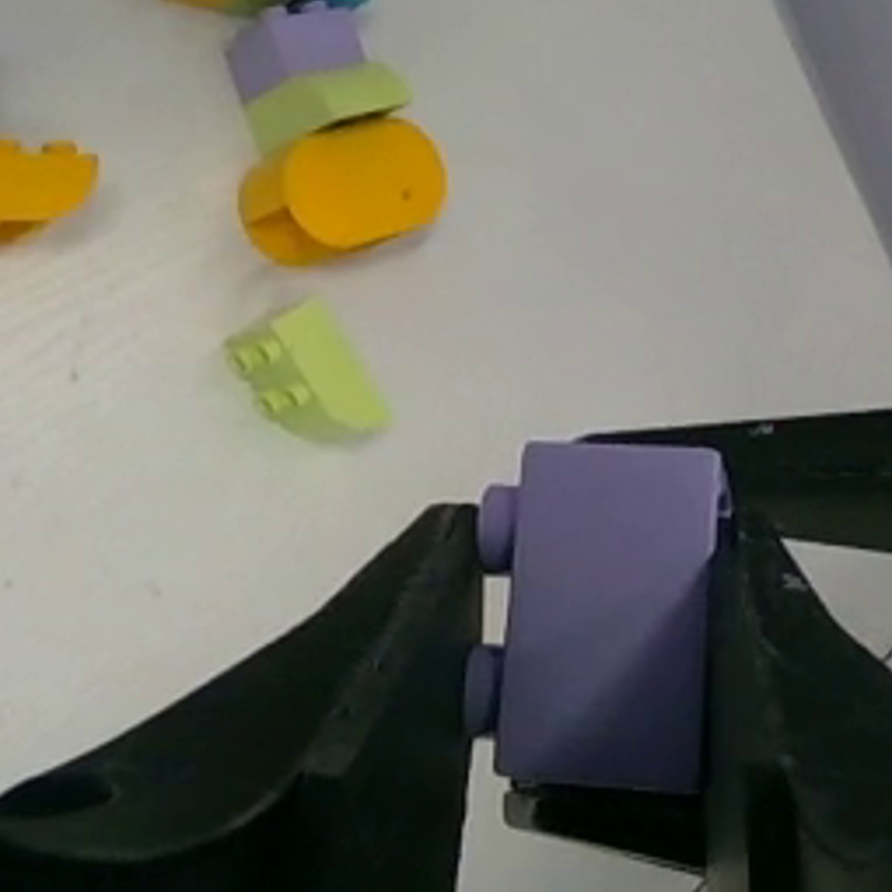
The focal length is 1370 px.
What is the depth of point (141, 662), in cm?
40.3
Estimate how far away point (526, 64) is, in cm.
54.2
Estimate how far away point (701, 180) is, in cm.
60.2
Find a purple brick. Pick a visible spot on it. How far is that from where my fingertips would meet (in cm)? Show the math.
Where the fingertips would meet: pixel (578, 540), depth ≈ 14.9 cm
Purple brick: pixel (299, 40), depth ≈ 43.9 cm
Forward = object depth − fingertip depth = 43.9 − 14.9 = 29.0 cm
Right of the fingertips ≈ -10.1 cm
Down from the fingertips ≈ -12.8 cm
Total distance = √(forward² + right² + down²) = √(29.0² + (-10.1)² + (-12.8)²) = 33.3 cm
